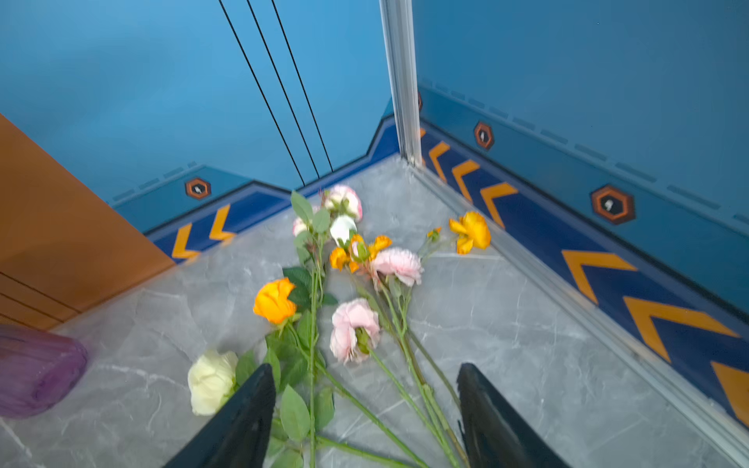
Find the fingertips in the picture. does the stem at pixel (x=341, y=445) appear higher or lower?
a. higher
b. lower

b.

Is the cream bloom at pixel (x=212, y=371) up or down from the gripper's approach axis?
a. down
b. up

a.

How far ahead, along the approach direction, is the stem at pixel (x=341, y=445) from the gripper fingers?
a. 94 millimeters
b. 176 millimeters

a.

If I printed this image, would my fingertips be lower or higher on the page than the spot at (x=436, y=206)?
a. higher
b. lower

b.

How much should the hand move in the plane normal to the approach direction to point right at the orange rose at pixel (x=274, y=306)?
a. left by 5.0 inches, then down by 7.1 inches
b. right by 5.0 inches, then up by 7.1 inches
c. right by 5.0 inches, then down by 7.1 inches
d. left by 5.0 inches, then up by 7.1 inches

a.

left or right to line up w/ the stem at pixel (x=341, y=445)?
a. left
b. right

a.

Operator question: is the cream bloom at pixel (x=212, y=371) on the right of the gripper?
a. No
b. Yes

a.

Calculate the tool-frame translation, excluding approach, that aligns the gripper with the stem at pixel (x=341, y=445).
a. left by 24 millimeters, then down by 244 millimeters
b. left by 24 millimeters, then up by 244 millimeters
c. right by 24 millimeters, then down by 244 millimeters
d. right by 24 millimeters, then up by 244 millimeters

a.

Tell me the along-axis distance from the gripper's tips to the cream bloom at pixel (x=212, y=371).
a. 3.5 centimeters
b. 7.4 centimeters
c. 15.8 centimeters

c.

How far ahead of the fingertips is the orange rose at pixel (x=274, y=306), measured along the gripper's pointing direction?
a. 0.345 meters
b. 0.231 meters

b.

